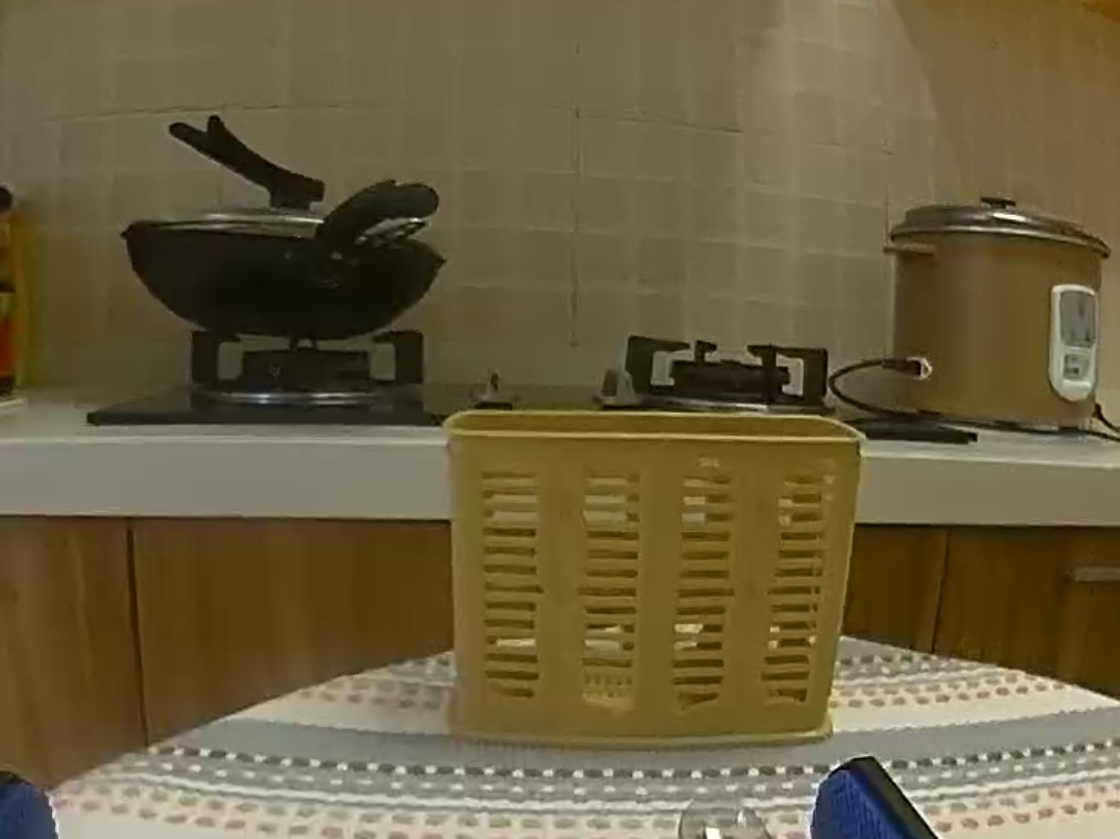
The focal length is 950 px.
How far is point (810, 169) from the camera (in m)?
1.161
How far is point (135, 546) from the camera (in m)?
0.618
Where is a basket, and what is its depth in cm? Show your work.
Pixel: (648, 568)
Opposite edges: (453, 577), (846, 577)
Size in the image = 846 - 453 = 393 px
Physical size ≈ 18.0 cm
Distance from the camera = focal length * physical size / size in the image = 950 * 18.0 / 393 = 43.5 cm
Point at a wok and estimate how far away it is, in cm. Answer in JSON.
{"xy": [289, 270], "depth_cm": 76.7}
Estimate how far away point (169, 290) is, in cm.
81.7
